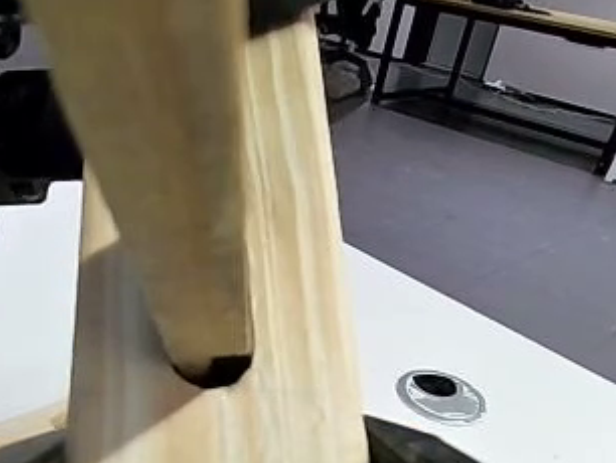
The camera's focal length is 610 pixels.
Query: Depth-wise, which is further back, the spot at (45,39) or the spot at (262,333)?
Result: the spot at (262,333)
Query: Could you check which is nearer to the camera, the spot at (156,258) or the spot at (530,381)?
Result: the spot at (156,258)
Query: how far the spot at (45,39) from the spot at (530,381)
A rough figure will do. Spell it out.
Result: forty-three centimetres
